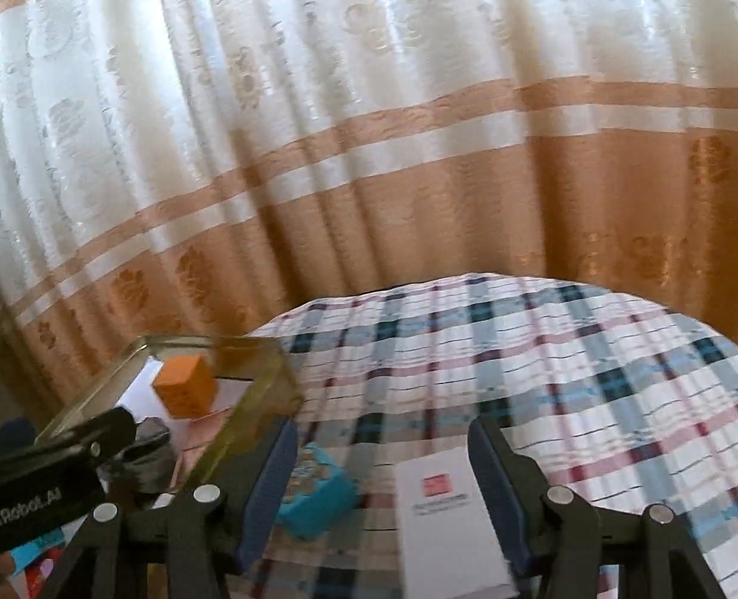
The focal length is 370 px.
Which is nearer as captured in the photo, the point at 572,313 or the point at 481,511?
the point at 481,511

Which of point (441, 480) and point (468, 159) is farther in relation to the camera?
point (468, 159)

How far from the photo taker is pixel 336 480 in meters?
0.16

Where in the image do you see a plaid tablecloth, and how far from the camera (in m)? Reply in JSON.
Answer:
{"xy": [585, 393], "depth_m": 0.190}

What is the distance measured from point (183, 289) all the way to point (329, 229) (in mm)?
225

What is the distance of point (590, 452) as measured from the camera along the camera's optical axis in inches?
6.15

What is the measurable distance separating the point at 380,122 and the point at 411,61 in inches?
3.00

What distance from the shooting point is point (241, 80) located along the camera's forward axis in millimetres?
353

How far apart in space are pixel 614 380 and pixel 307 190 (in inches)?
14.17

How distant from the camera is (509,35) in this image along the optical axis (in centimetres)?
30.8

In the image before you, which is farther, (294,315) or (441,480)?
(294,315)

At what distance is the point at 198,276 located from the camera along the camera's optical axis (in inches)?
19.08

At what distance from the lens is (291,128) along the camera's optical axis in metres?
0.38

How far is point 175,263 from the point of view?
44.9 cm

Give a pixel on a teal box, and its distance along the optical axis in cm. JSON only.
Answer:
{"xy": [314, 491], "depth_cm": 15.7}

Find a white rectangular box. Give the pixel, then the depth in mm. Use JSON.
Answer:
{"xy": [451, 530], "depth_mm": 125}

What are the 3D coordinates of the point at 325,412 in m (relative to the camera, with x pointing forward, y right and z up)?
(0.253, -0.031, -0.081)

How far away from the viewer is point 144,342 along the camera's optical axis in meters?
0.32

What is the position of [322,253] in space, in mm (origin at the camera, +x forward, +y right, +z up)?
(441, -56, 56)

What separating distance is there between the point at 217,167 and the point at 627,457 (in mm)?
471
